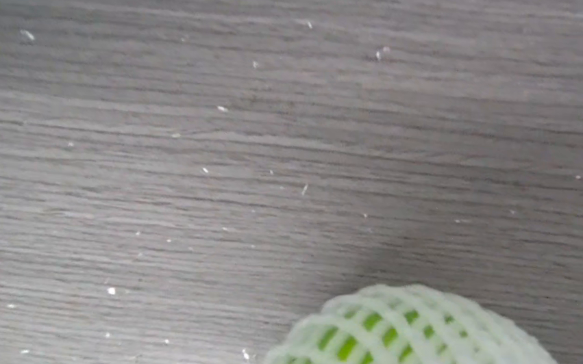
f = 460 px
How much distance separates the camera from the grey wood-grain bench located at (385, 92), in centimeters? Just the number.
14.8
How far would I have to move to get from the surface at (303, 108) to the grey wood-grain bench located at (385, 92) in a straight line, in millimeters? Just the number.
26
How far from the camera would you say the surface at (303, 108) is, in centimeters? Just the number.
15.4
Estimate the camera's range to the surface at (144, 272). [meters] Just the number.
0.163
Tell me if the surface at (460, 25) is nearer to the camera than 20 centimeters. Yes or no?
yes
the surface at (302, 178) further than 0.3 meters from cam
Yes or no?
no
